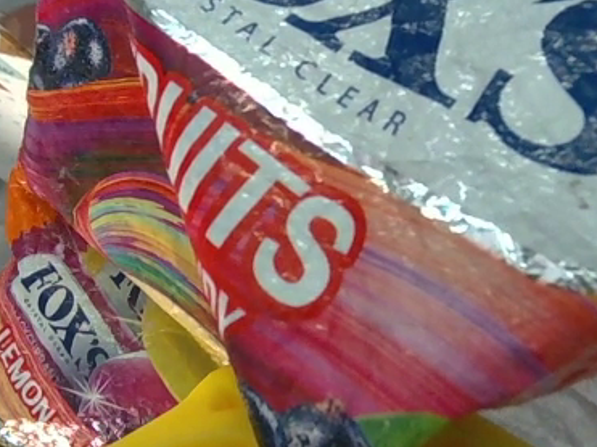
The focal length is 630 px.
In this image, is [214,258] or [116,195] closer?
[214,258]

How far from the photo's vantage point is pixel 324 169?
0.060 metres

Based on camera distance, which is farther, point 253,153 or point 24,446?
point 24,446

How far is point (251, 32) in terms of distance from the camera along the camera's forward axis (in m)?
0.066

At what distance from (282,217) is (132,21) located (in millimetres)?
34

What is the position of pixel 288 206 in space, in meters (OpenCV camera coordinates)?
(-0.001, -0.002, 0.061)

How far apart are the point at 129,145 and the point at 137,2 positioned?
0.024 m

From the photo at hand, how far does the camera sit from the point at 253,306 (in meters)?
0.061

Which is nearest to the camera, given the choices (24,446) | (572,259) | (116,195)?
(572,259)

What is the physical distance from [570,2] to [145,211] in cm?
6.0

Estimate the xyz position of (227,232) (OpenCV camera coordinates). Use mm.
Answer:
(-7, 1, 64)

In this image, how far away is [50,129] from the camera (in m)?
0.100

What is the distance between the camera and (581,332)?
52 millimetres

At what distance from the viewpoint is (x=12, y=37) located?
0.613 ft

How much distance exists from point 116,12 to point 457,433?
0.231ft

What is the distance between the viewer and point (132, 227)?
0.091 meters

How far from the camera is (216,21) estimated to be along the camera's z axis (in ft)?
0.223

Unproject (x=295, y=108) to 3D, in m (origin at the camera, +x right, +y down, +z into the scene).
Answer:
(0.000, -0.012, 0.062)

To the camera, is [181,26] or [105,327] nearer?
[181,26]

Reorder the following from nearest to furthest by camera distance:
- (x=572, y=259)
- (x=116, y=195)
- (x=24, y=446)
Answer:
1. (x=572, y=259)
2. (x=116, y=195)
3. (x=24, y=446)

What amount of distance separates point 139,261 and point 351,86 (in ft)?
0.148

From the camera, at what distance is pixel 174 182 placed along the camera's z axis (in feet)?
0.234

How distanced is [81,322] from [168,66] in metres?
0.057
